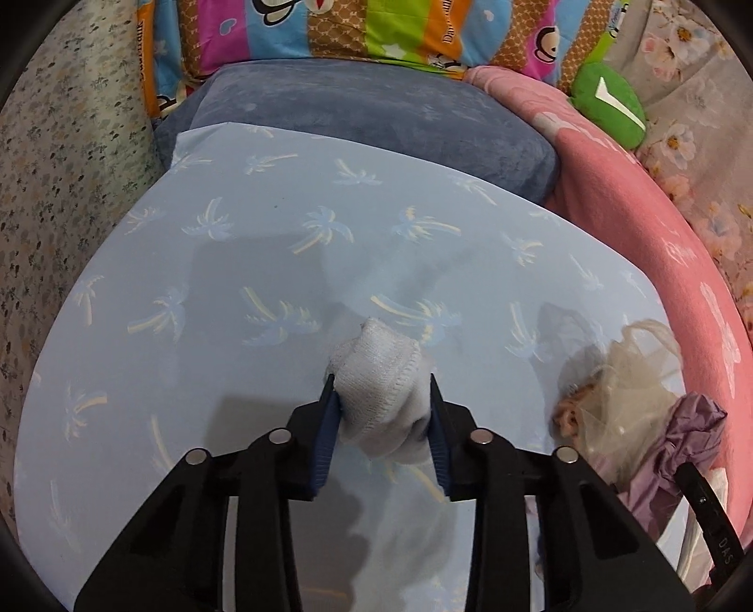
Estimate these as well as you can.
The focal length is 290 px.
- depth order the blue velvet cushion @ [376, 117] vs the light blue palm-print board @ [235, 264] - farther: the blue velvet cushion
- gripper opening for the white sock @ [376, 376]: 3.4 cm
- estimated 3D distance, the white sock @ [376, 376] to the light blue palm-print board @ [235, 264]: 13.4 cm
